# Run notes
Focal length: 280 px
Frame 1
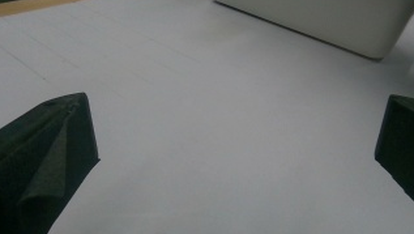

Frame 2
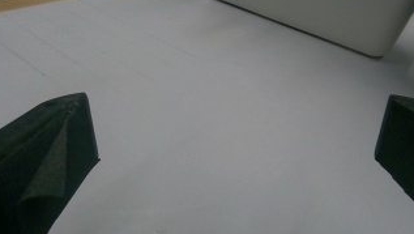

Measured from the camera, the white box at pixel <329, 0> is 12.8in away.
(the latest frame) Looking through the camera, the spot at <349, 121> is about 9.4in away.
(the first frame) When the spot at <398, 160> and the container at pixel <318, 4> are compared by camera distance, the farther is the container at pixel <318, 4>.
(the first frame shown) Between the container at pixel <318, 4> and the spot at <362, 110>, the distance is 6.0in.
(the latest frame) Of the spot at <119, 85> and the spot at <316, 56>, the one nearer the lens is the spot at <119, 85>.
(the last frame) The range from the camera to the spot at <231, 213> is 6.5in.
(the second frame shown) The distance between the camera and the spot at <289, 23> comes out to 14.7in.
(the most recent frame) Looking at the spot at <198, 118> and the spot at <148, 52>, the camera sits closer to the spot at <198, 118>.
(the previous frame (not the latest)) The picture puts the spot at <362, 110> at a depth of 10.1in.
